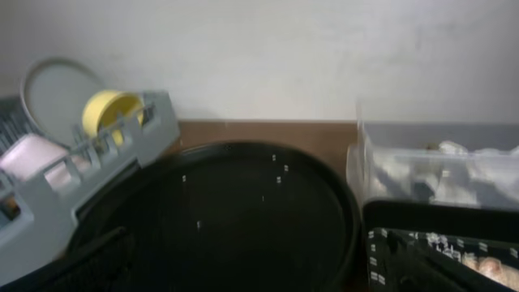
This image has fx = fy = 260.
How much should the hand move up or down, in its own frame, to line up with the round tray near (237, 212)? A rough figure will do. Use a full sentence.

For the arm to point straight at the round tray near (237, 212), its up/down shift in the end effector's frame is 0.16 m down.

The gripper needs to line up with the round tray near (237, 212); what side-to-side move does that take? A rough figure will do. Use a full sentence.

To be in line with the round tray near (237, 212), the fingertips should slide 0.03 m left.

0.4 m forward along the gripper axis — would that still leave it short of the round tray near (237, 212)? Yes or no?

no

